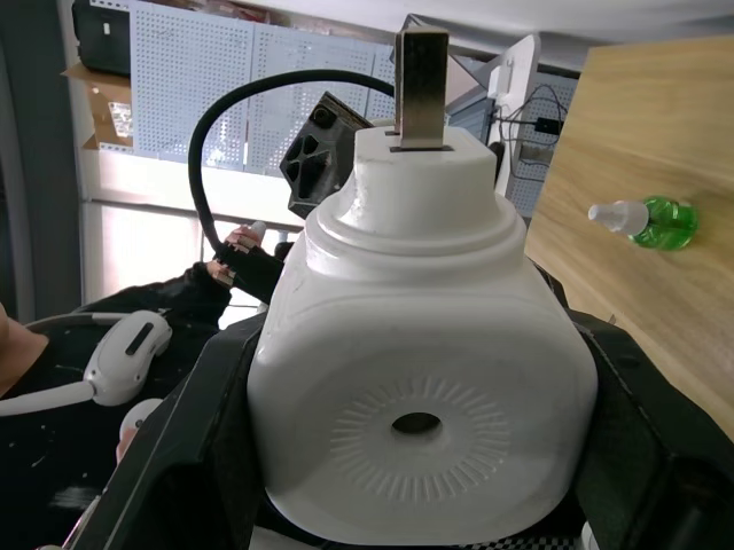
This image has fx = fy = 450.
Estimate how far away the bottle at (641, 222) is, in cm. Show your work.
True size ≈ 8.4 cm
Edges: (600, 222), (697, 222)
Apparent size = 697 - 600 = 97 px
Depth = focal length * true size / apparent size = 450 * 8.4 / 97 = 39.0 cm
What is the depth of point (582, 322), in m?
0.082
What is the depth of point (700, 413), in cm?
6.1
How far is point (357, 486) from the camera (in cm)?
7.8
